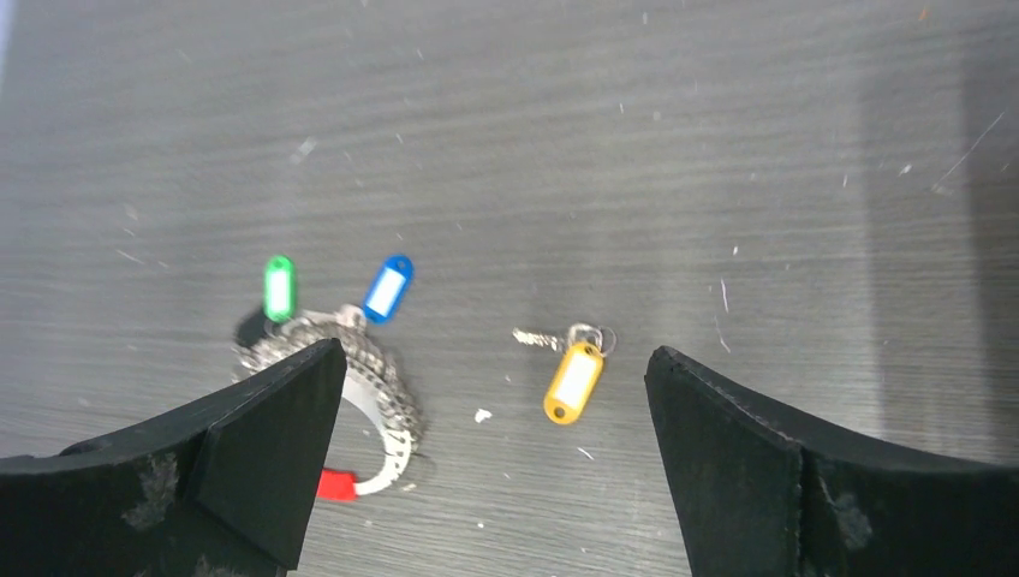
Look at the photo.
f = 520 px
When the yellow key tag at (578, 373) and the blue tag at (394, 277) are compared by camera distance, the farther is the blue tag.
